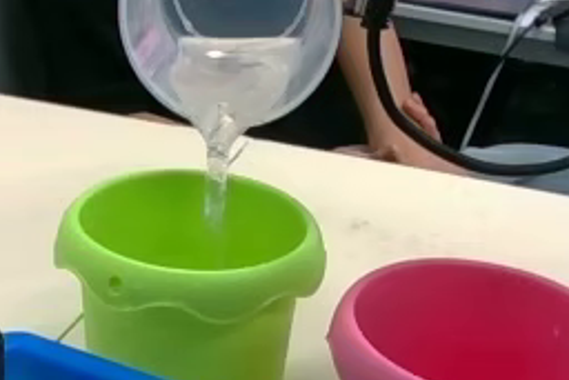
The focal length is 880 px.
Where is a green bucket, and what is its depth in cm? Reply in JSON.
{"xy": [190, 303], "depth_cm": 33.7}
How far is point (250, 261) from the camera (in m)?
0.41
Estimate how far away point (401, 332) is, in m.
0.36
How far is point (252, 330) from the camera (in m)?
0.35
